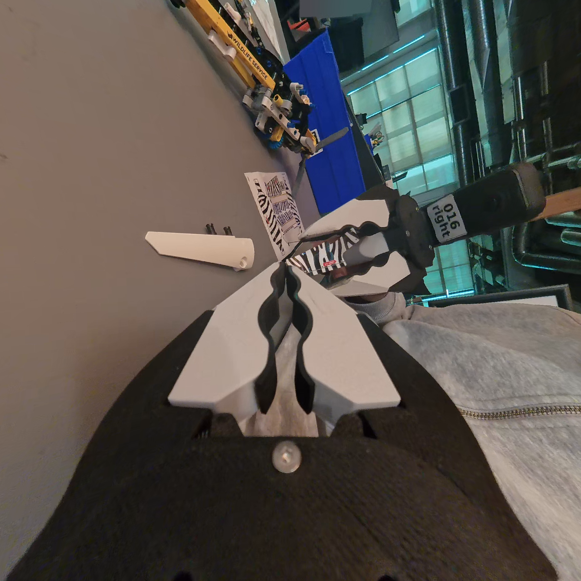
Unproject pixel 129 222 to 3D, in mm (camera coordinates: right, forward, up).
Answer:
(-81, 123, 34)

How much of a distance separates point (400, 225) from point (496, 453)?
0.184 m

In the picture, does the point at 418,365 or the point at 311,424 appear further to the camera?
the point at 311,424

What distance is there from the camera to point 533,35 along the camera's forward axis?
303.2 centimetres

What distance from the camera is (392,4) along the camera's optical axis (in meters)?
4.288

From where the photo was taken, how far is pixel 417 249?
228mm

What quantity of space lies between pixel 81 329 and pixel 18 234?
38 millimetres

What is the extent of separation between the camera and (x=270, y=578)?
0.037m

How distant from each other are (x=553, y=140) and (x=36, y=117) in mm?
4901

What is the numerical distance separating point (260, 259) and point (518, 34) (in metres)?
5.232

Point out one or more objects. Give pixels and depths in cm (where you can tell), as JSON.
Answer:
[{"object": "sticker sheet", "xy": [276, 210], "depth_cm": 30.3}, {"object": "blue bin", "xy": [327, 132]}, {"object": "zebra-striped sticker", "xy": [317, 254]}, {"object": "white panel", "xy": [201, 248], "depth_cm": 15.7}, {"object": "partly built lego model", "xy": [273, 103], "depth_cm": 27.0}, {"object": "grey table", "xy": [94, 157], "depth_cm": 11.4}]

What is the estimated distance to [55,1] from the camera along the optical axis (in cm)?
11.2

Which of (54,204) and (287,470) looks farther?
(54,204)

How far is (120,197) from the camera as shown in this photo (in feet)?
0.399

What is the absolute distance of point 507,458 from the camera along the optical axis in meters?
0.161

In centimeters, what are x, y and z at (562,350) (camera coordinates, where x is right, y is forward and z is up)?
(24.1, 21.6, -5.3)

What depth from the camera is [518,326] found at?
0.851 ft
